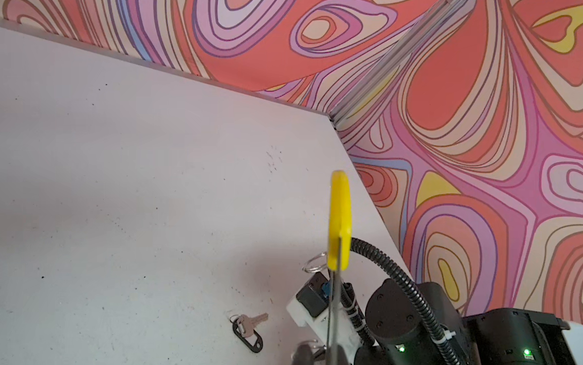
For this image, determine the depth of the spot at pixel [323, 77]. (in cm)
87.4 cm.

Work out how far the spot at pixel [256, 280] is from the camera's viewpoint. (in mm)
504 mm.

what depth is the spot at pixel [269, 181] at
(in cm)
64.5 cm.

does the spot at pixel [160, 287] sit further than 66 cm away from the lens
No.

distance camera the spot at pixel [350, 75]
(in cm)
91.1 cm.

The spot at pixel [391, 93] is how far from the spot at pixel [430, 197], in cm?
28.8 cm.

